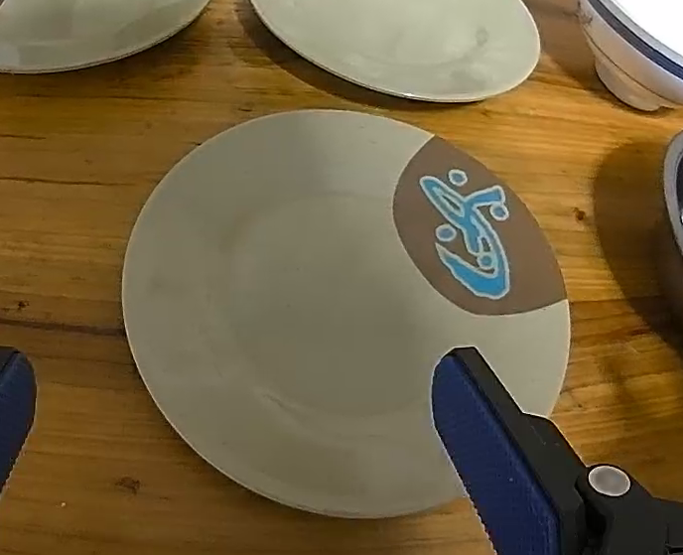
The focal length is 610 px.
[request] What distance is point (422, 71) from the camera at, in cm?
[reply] Estimated at 26.2cm.
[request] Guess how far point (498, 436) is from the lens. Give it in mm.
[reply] Its depth is about 94mm.
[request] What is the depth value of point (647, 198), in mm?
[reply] 269mm, roughly.
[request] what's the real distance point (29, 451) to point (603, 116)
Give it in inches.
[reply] Just about 11.7in.
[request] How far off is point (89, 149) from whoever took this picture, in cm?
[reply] About 21.7cm.
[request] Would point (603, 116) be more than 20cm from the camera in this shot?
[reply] Yes.
